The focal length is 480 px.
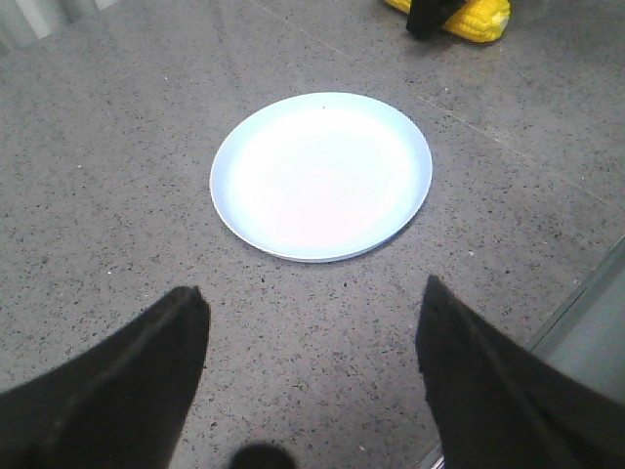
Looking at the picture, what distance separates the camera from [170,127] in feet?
1.57

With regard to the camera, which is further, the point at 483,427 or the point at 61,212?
the point at 61,212

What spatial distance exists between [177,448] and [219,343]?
0.07m

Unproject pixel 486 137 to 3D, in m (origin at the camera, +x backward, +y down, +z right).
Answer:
(-0.423, -0.066, 0.153)

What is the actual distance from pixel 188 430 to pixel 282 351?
0.243 feet

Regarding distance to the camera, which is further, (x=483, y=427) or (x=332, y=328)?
(x=332, y=328)

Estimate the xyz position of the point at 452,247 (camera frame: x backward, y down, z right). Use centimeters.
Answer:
(-35.8, 2.6, 10.4)

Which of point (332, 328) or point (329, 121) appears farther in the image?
point (329, 121)

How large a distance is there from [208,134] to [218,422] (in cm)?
26.8

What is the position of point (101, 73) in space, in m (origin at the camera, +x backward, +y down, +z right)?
(-0.549, -0.158, -0.241)

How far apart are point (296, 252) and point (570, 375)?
19.7 centimetres

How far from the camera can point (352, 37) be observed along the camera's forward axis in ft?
1.77

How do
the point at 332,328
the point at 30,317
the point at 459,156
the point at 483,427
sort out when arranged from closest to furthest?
the point at 483,427
the point at 332,328
the point at 30,317
the point at 459,156

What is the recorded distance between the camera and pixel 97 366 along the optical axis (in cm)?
7.8

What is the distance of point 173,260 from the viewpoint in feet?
1.24

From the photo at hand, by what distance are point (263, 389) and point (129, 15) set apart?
52.6 centimetres

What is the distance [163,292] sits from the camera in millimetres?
361

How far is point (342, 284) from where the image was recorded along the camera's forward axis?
348mm

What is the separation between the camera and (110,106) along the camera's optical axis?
20.05 inches

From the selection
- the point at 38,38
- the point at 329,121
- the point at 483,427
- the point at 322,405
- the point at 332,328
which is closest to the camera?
the point at 483,427

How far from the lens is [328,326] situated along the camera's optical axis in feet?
1.08

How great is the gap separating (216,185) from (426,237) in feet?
0.58

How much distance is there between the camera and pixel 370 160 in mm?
418
